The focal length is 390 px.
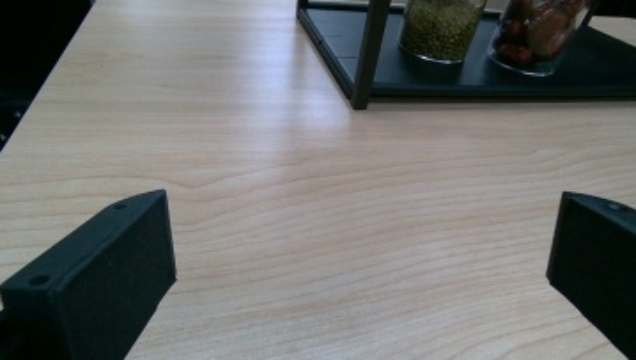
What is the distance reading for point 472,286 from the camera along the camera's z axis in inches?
6.34

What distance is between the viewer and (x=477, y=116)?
284 mm

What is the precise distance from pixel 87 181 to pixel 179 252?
0.07 m

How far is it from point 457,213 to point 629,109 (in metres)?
0.25

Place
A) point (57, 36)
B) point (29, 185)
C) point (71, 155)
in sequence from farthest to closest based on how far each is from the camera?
point (57, 36) > point (71, 155) > point (29, 185)

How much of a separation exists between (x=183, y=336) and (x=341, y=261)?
6.7 centimetres

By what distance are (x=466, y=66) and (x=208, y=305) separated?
11.69 inches

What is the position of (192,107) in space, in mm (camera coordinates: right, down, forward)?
(-80, -46, 247)

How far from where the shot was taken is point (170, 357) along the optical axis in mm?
125

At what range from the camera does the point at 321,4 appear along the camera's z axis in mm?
411

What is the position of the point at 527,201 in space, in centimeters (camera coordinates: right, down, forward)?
(11.6, 1.2, 21.1)

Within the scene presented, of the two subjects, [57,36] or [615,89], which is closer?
[615,89]

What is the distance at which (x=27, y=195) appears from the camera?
172mm

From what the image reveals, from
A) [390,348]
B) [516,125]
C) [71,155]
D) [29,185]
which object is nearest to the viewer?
[390,348]

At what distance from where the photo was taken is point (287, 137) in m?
0.23

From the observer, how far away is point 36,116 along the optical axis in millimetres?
220

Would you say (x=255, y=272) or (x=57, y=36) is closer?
(x=255, y=272)

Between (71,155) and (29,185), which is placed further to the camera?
(71,155)

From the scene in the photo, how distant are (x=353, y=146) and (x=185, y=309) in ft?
0.44

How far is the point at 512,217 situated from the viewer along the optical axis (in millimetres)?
199

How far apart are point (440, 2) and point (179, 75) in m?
0.21

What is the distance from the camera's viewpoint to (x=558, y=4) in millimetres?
305

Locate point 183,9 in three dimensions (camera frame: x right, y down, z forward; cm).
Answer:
(-13.7, -17.3, 39.1)
